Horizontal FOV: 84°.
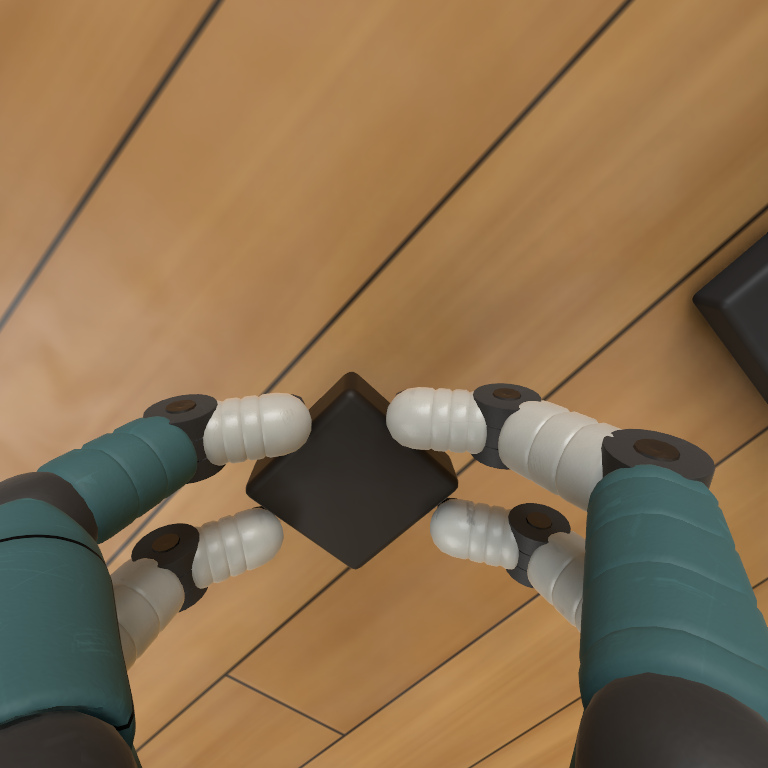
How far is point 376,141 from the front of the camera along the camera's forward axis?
14.4 cm

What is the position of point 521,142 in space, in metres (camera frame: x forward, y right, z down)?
(0.146, 0.047, -0.083)

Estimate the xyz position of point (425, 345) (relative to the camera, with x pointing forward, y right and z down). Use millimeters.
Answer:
(172, 17, -16)

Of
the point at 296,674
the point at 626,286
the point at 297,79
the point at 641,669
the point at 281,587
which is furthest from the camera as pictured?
the point at 296,674

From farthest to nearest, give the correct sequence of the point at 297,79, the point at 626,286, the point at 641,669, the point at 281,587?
1. the point at 281,587
2. the point at 626,286
3. the point at 297,79
4. the point at 641,669

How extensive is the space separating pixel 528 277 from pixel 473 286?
0.071ft

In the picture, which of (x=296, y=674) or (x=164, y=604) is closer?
(x=164, y=604)

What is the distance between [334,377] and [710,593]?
142 millimetres

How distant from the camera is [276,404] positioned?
0.10 metres

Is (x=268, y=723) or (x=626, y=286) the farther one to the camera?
(x=268, y=723)

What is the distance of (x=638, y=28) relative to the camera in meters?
0.14

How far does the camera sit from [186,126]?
0.14m

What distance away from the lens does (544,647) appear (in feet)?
0.80

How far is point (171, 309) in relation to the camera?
0.528 feet

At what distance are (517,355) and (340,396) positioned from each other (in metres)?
0.09

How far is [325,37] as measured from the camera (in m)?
0.13

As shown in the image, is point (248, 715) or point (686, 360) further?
point (248, 715)

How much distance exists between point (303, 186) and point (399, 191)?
0.110 ft

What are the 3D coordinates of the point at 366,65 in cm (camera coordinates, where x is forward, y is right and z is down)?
(13.6, -0.6, -10.2)

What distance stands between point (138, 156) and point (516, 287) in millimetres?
141

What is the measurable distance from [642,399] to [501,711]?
216 mm

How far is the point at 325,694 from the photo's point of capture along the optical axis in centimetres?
24.9

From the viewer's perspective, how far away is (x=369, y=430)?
0.12 meters
